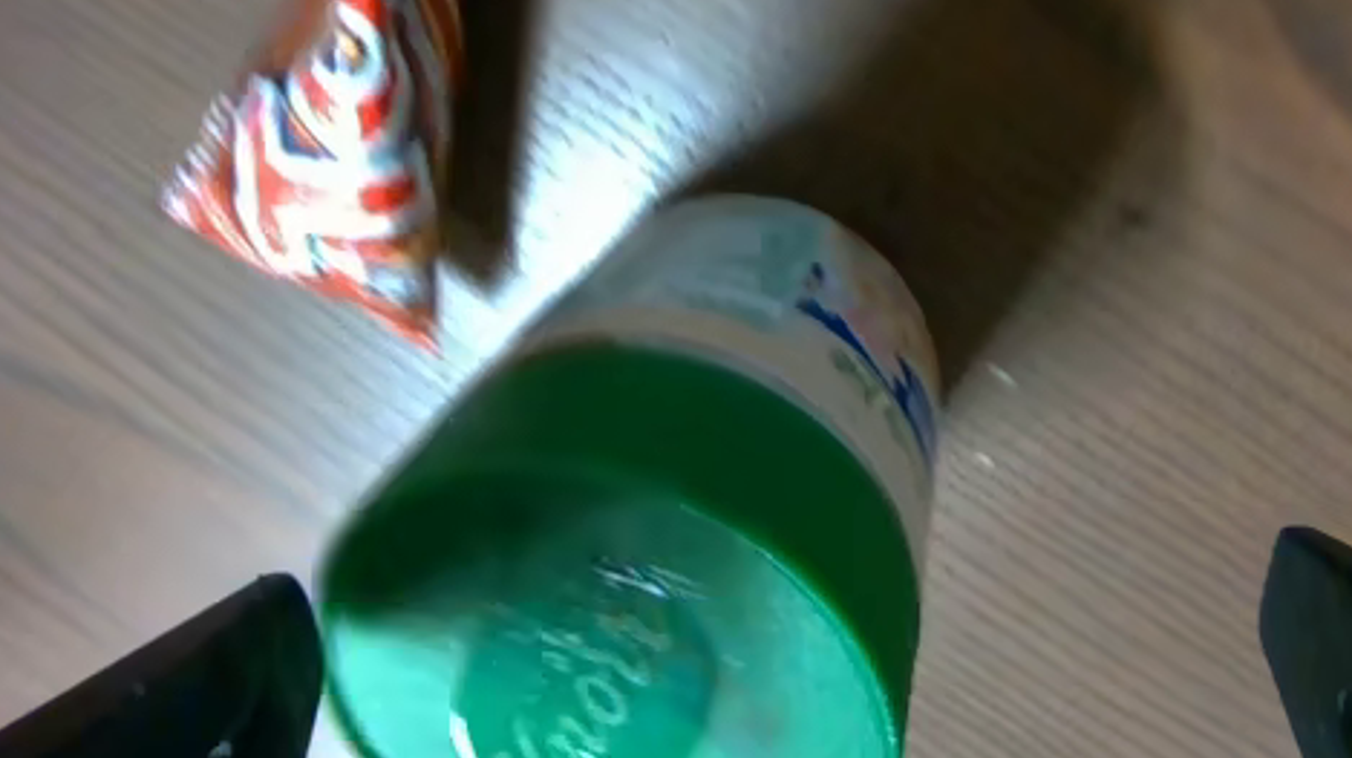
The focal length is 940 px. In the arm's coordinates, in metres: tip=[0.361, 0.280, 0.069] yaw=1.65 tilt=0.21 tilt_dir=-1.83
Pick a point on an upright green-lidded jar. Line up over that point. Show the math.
Upright green-lidded jar: at (624, 546)
Going straight down, the gripper lands at: (762, 630)
Offset right in the picture ≈ -0.012 m
Offset up in the picture ≈ 0.014 m
Picture right, in the arm's axes = (cos(yaw), sin(yaw)) = (cos(1.65), sin(1.65)) = (-0.079, 0.997)
Picture up, in the arm's axes = (-sin(yaw), cos(yaw)) = (-0.997, -0.079)
Move = offset right · picture right + offset up · picture up = -0.012 · (-0.079, 0.997) + 0.014 · (-0.997, -0.079) = (-0.013, -0.013) m
New position = tip + move = (0.361, 0.280) + (-0.013, -0.013) = (0.348, 0.267) m
Length of the move = √((-0.013)² + (-0.013)²) = 0.018 m
Lined up before moving (within 0.02 m)? 0.018 < 0.02, so yes
